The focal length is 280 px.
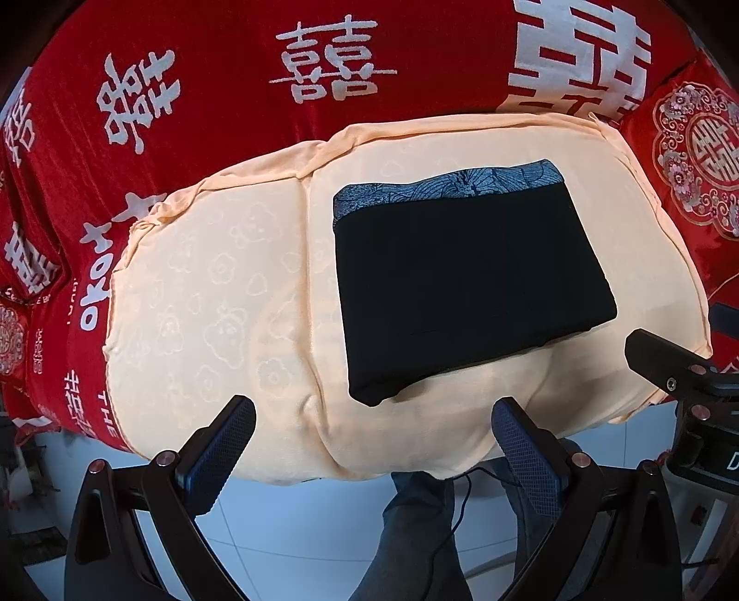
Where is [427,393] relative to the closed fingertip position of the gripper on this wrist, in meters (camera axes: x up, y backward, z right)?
(-0.054, -0.174, 0.065)

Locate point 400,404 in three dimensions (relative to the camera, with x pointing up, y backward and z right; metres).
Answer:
(-0.102, -0.309, 0.035)

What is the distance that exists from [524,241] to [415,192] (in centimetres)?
12.4

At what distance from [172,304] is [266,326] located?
0.645ft

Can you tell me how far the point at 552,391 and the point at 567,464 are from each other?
26.4cm

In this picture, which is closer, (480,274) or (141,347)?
(480,274)

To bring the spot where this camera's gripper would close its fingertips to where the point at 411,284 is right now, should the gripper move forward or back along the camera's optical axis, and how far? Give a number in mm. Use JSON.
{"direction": "forward", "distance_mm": 126}

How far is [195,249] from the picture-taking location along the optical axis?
1.332 ft

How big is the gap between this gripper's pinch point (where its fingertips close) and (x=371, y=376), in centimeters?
10.9

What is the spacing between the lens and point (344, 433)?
12.57 inches

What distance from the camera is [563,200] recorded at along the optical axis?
9.53 inches

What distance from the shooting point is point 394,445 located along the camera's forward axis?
309 millimetres

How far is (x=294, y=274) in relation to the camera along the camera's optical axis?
370mm

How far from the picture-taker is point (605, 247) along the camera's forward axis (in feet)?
1.01

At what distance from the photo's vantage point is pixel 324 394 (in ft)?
1.08

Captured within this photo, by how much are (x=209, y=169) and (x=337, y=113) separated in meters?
0.25

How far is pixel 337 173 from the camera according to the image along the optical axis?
0.40m

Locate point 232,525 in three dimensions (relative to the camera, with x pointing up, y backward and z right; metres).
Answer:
(-0.810, -0.770, -0.525)

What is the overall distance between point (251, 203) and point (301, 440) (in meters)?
0.36

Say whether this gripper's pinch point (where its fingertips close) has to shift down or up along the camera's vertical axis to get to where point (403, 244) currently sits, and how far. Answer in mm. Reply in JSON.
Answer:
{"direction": "up", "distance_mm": 101}

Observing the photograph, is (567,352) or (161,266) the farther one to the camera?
(161,266)

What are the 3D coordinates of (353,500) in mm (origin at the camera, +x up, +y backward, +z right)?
(-589, -763, -50)

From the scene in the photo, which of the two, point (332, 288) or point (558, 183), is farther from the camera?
point (332, 288)

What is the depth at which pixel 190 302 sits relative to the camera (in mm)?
384

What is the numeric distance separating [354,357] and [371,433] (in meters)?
0.12
